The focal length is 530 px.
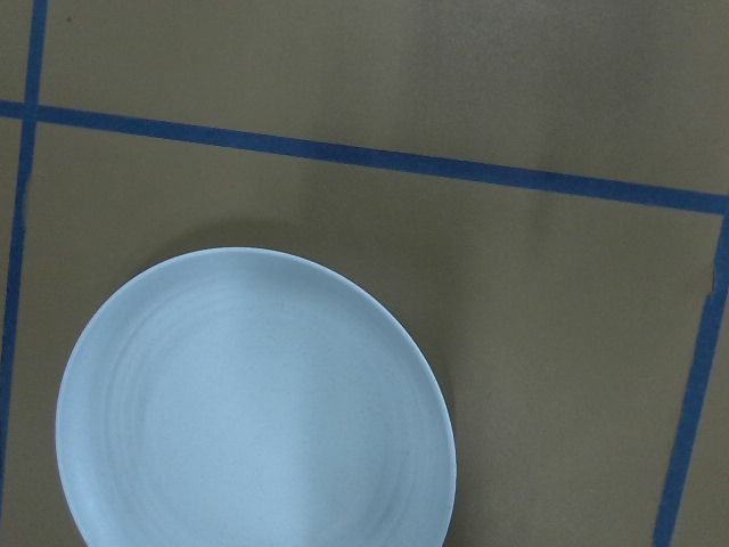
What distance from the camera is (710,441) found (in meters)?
0.274

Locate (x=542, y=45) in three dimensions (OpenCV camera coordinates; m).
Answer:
(0.091, -0.117, 0.271)

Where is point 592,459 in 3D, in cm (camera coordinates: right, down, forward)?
(12.3, 10.2, 28.4)

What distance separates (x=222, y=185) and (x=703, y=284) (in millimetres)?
264

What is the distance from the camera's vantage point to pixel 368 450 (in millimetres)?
297

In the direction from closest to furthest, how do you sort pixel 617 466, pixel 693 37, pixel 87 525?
pixel 693 37 → pixel 617 466 → pixel 87 525

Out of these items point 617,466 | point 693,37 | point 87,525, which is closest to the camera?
point 693,37

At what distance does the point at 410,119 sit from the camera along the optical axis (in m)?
0.285

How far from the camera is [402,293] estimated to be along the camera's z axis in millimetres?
294

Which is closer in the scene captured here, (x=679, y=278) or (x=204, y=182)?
(x=679, y=278)

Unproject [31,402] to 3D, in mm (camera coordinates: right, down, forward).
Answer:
(-215, 84, 337)

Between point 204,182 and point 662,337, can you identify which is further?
point 204,182

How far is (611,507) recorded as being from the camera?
285mm

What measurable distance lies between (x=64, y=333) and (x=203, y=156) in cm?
14.4

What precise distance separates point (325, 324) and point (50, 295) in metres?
0.178

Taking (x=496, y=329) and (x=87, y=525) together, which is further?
(x=87, y=525)

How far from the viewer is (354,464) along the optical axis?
0.299 metres

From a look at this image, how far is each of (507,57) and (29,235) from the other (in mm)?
301

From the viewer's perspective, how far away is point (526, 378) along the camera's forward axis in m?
0.287

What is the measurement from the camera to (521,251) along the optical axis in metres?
0.281

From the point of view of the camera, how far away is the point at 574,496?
287mm

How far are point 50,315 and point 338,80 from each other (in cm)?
22.9

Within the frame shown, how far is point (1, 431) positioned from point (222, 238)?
0.200 m
